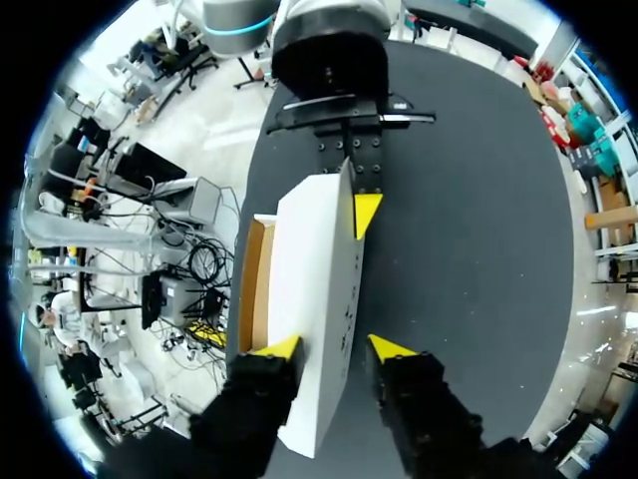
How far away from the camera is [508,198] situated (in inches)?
10.20

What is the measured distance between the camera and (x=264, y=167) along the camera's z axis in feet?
1.018

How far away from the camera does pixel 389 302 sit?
0.271 meters

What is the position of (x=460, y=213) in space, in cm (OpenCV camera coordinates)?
(19.0, -6.5, 26.9)

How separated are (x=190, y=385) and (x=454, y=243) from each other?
1.860 metres

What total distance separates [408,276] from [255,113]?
1582 millimetres

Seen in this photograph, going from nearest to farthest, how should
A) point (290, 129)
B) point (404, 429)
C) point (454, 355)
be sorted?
point (404, 429), point (290, 129), point (454, 355)

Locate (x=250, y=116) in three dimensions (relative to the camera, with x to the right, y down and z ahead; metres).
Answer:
(-0.614, -1.034, 1.204)

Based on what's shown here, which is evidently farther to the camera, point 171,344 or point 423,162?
point 171,344

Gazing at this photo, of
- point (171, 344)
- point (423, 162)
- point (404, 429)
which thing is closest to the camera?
point (404, 429)

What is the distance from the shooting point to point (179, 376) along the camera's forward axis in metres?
1.135

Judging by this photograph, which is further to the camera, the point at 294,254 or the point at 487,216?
the point at 487,216

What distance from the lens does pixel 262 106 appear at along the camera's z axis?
1.206 meters

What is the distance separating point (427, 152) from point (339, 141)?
21.8 centimetres

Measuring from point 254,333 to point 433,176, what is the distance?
0.362 metres

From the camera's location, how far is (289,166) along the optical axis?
30.5 cm

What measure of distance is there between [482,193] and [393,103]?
241mm

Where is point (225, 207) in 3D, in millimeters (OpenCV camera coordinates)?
(-605, -274, 1039)

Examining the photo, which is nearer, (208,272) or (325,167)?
(325,167)

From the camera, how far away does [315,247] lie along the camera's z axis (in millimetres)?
126

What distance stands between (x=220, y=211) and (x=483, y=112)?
1.225m

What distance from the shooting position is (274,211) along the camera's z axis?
301mm

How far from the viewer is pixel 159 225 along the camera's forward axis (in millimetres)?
872
